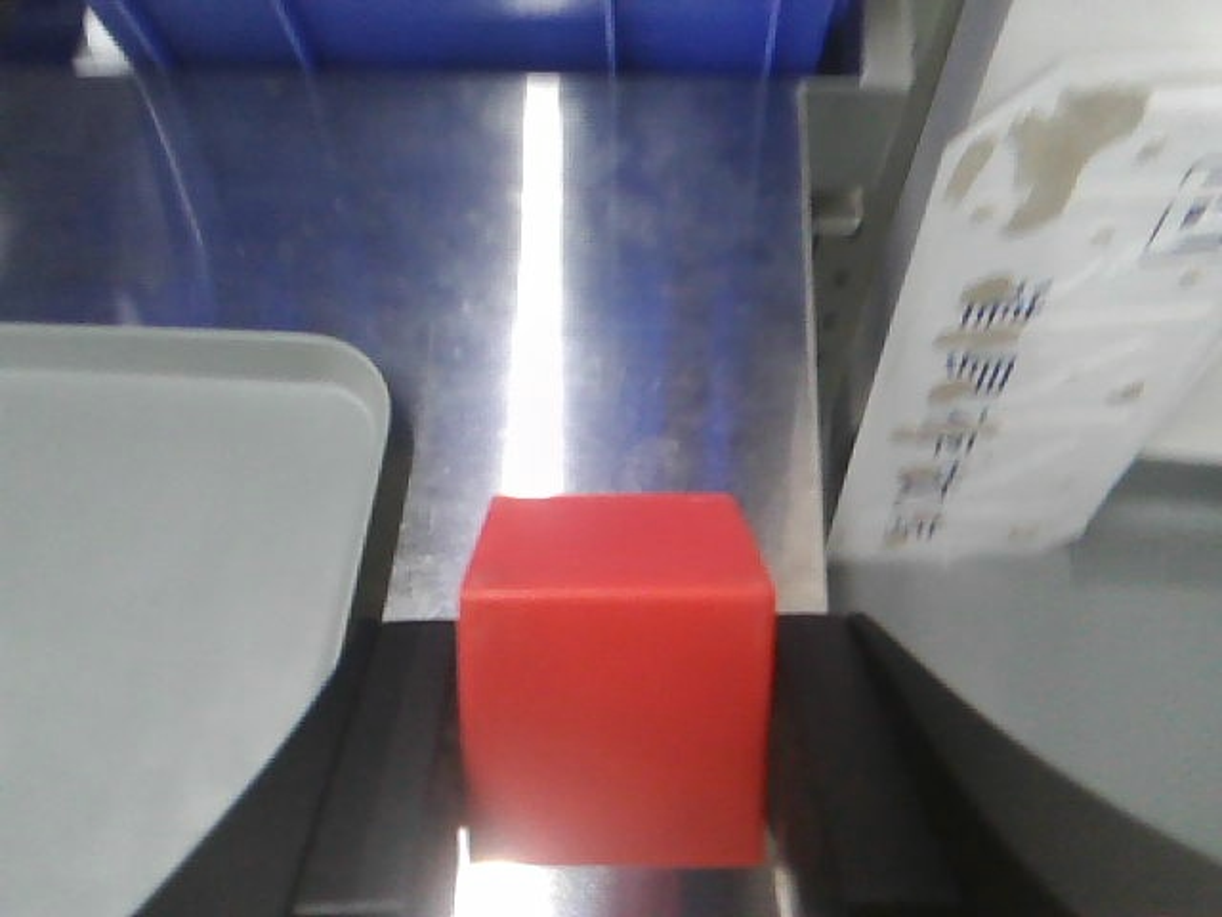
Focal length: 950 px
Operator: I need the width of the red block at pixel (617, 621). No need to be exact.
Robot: 3 centimeters
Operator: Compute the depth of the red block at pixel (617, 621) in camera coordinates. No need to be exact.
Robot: 10 centimeters
